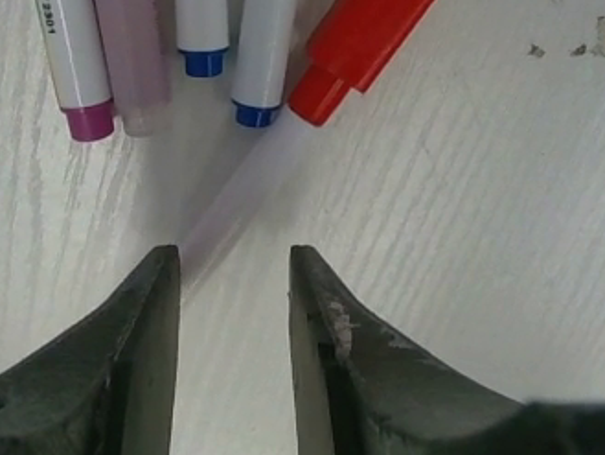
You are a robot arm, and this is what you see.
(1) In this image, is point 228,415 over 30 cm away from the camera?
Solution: no
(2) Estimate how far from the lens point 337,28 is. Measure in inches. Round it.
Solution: around 5 in
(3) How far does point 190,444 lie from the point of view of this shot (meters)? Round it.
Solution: around 0.19 m
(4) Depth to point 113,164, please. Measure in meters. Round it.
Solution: around 0.15 m
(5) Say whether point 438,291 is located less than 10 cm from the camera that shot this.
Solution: no
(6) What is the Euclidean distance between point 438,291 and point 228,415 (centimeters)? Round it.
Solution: around 6 cm
